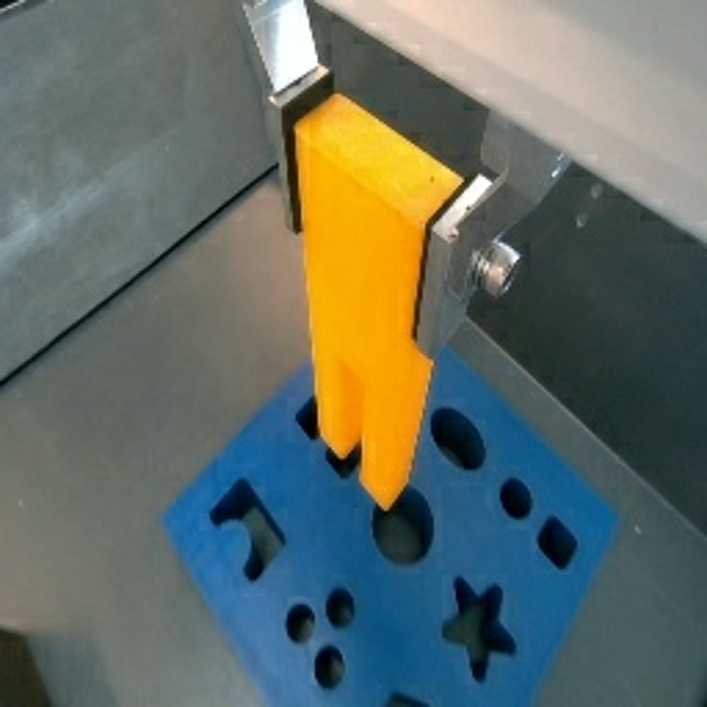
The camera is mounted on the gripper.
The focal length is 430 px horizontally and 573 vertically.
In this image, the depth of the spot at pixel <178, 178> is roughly 46.6 centimetres.
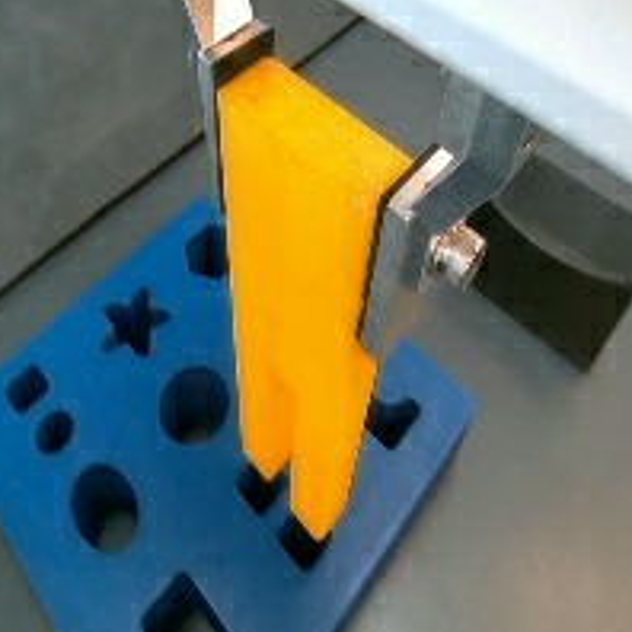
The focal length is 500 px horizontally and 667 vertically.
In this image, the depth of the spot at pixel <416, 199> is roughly 11.0 centimetres.
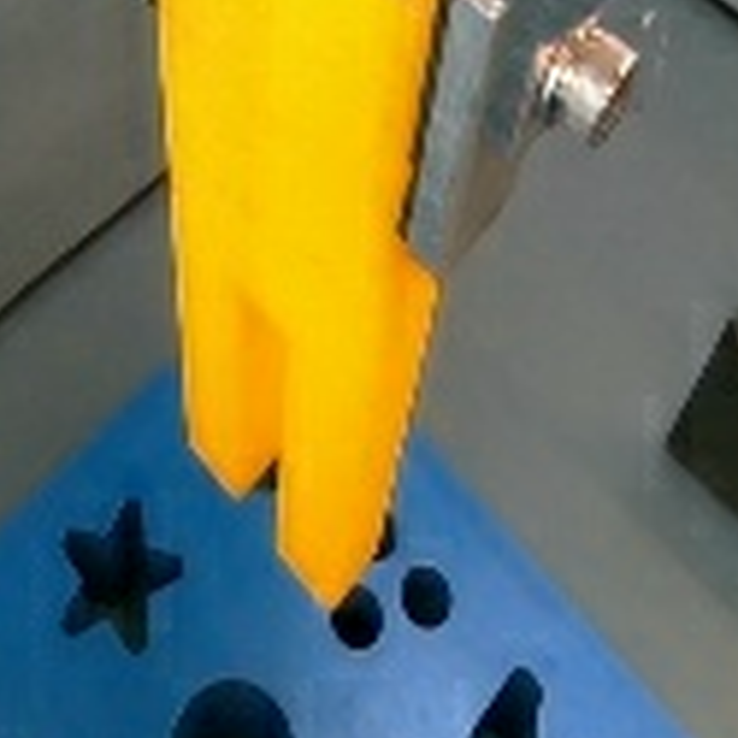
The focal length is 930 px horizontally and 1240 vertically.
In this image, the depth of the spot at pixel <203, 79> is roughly 15.3 centimetres.
